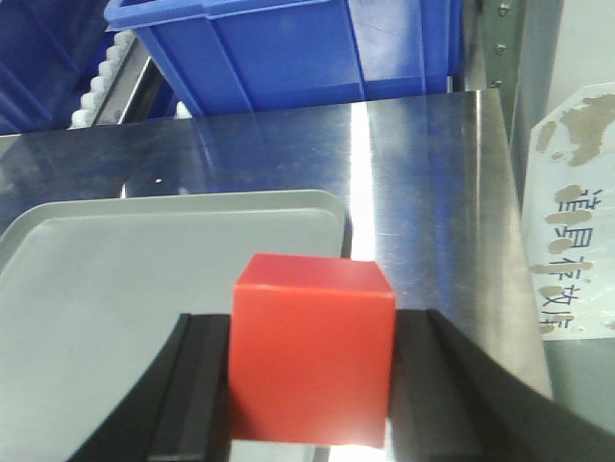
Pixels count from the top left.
Q1. Could you estimate how far the point at (212, 54) is from the camera?
[A] 20.2in [B] 13.5in [C] 30.1in
A1. A

Q2. Which object has the greater depth, the red block at (312, 337) or the torn printed label at (572, 213)?
[A] the torn printed label [B] the red block
A2. A

Q3. Which one's further back, the point at (439, 381) or the point at (347, 182)?
[A] the point at (347, 182) [B] the point at (439, 381)
A3. A

Q4. Quick one: the point at (558, 27) nearer the lens than the point at (33, 212)?
[A] Yes [B] No
A4. B

Q5. Which one is farther, camera-wise: the point at (480, 38) or the point at (86, 335)?
[A] the point at (86, 335) [B] the point at (480, 38)
A5. B

